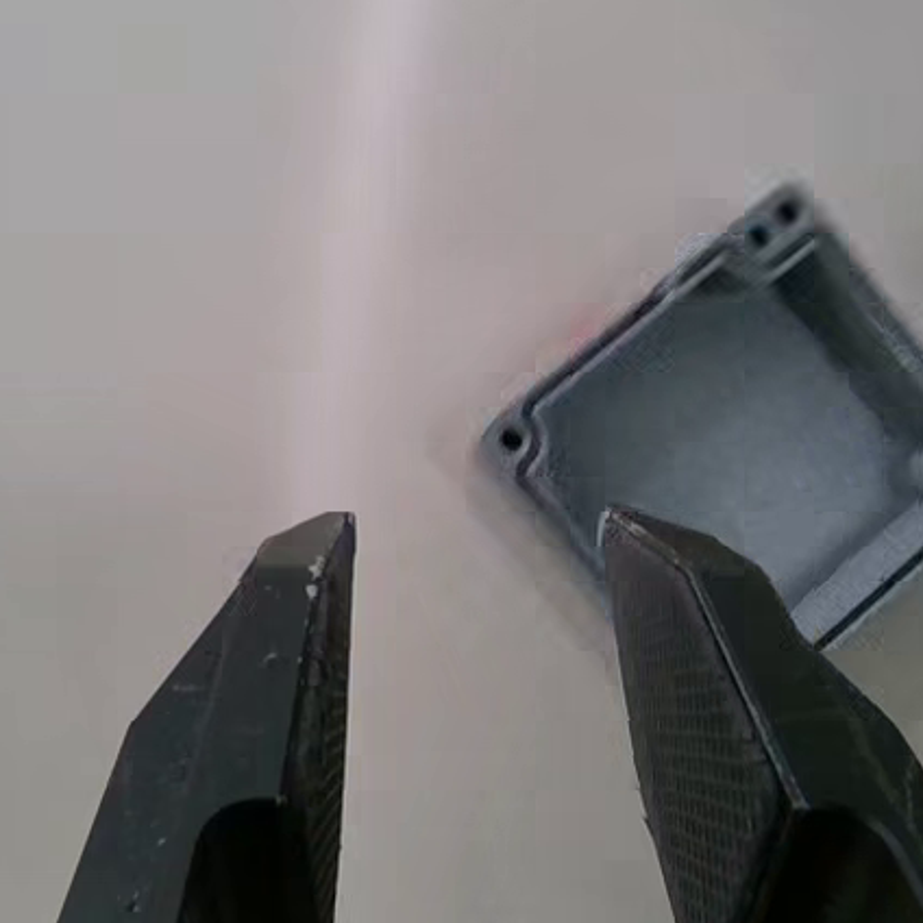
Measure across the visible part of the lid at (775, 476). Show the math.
Actual size ≈ 6.8 cm
Edge pixels: (634, 309), (881, 602)
Size in the image = √((881 - 634)² + (602 - 309)²) = 383 px
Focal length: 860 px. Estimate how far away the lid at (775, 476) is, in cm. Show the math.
Depth = focal length × actual size / size in the image = 860 × 6.8 / 383 = 15.3 cm
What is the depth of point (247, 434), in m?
0.163
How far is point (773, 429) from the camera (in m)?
0.165
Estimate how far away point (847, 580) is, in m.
0.156
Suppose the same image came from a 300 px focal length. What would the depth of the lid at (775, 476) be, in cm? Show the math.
Depth = focal length × actual size / size in the image = 300 × 6.8 / 383 = 5.3 cm
